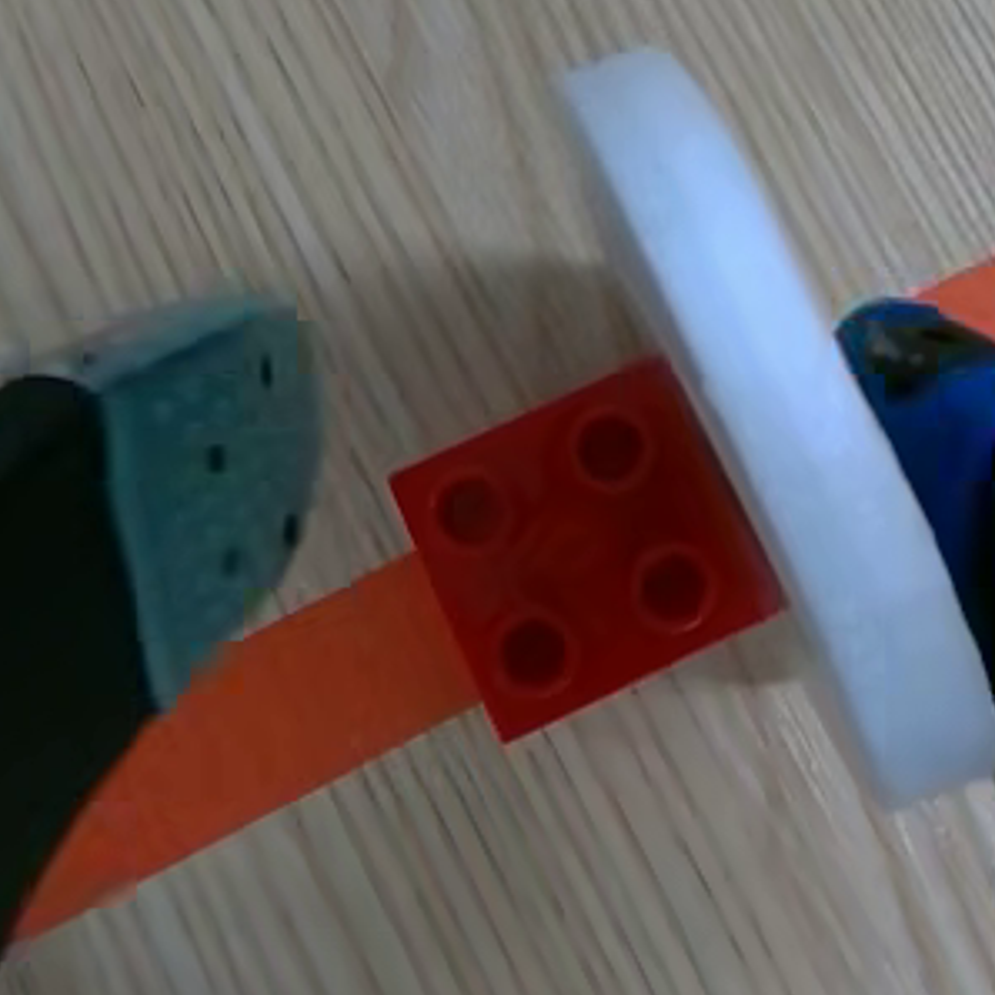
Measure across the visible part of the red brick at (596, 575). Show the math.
Physical size ≈ 3.2 cm
Edge pixels: (522, 414), (643, 675)
Apparent size = sqrt((643 - 522)^2 + (675 - 414)^2) = 288 px
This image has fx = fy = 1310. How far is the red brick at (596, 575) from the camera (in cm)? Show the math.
Distance = focal length * physical size / apparent size = 1310 * 3.2 / 288 = 14.6 cm
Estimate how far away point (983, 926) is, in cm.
15.9
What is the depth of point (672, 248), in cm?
8.6
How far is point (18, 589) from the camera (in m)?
0.102
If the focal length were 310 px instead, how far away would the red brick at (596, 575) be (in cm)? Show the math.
Distance = focal length * physical size / apparent size = 310 * 3.2 / 288 = 3.4 cm
